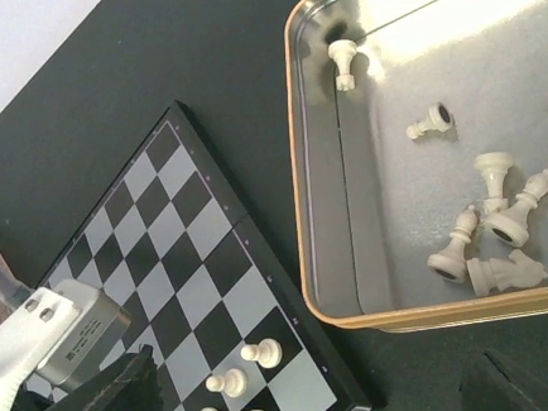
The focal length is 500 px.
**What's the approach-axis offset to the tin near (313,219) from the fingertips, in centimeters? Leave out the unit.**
14.9

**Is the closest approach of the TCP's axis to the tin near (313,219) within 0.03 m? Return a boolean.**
False

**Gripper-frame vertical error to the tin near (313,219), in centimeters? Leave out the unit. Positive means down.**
4.2

